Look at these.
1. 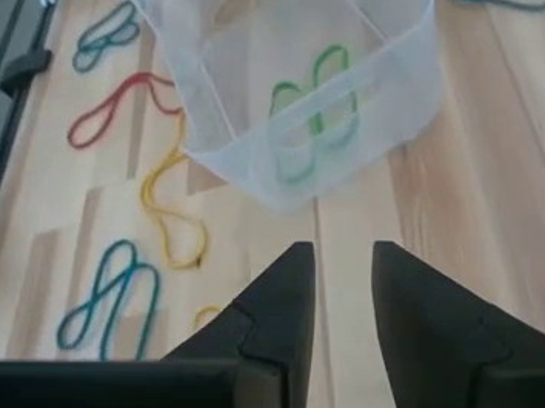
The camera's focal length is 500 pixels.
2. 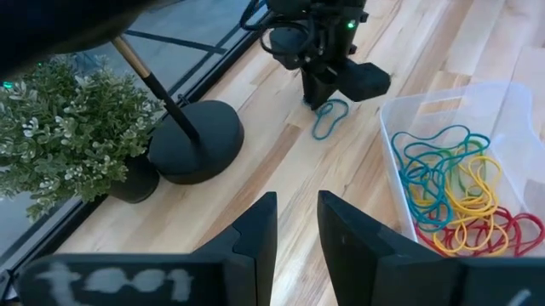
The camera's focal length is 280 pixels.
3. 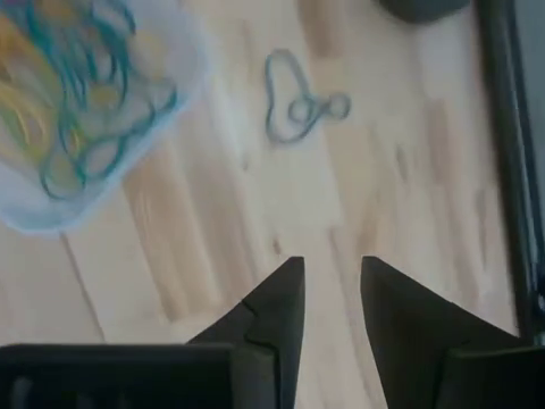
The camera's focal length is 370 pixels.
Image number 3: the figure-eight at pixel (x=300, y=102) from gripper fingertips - 9.4 inches.
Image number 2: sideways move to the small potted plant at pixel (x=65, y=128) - Left: 8.0 inches.
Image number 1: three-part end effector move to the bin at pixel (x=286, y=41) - Left: 0.7 inches, then up: 0.8 inches, then forward: 11.0 inches.
